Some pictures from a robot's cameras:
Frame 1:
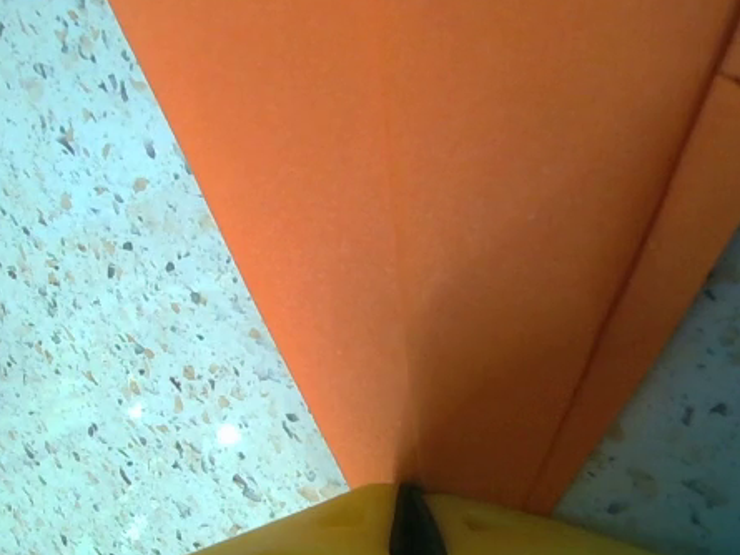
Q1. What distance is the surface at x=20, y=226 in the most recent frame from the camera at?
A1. around 12.7cm

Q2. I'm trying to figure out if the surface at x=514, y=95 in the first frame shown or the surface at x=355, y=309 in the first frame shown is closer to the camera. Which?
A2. the surface at x=514, y=95 in the first frame shown

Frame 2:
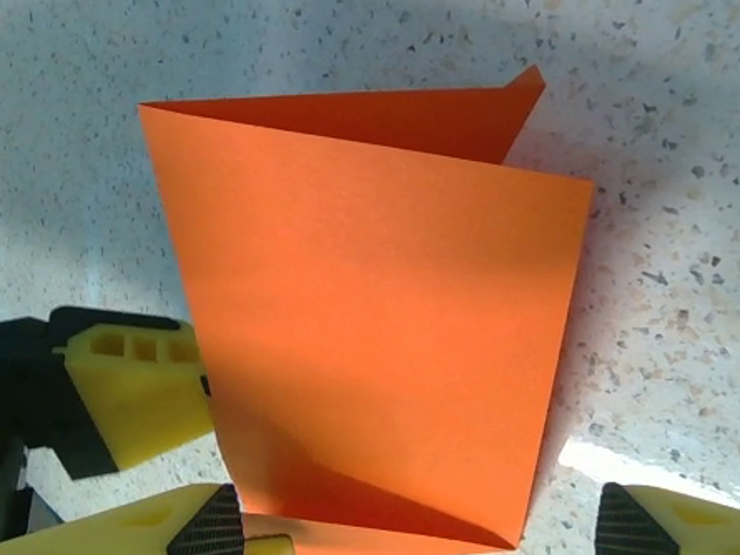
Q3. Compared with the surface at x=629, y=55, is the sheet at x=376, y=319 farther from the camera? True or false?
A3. true

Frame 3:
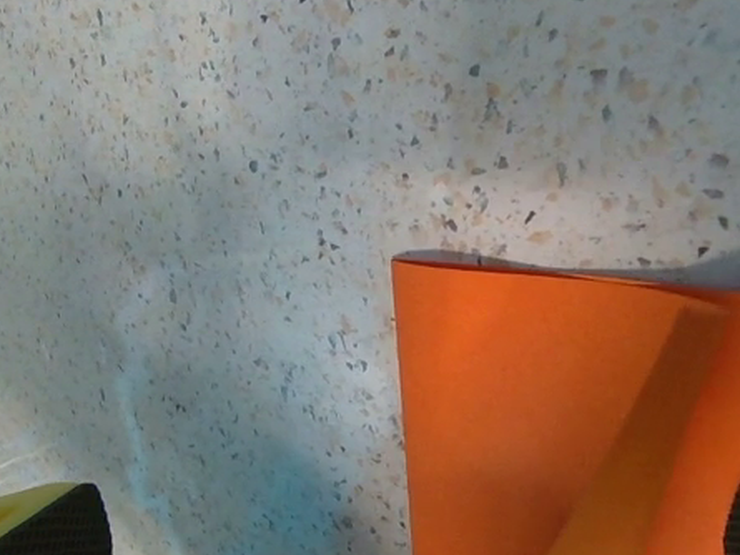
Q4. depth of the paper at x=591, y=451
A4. around 10.4cm

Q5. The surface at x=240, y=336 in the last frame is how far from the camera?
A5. around 17.8cm

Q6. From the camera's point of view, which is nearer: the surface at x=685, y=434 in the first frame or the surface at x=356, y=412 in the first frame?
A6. the surface at x=685, y=434 in the first frame

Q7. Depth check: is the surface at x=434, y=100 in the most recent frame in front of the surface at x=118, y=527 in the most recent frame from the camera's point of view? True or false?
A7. true

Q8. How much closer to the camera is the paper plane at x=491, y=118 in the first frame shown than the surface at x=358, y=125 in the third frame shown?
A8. 6.4cm

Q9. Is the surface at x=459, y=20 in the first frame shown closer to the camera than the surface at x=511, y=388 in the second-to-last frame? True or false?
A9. true

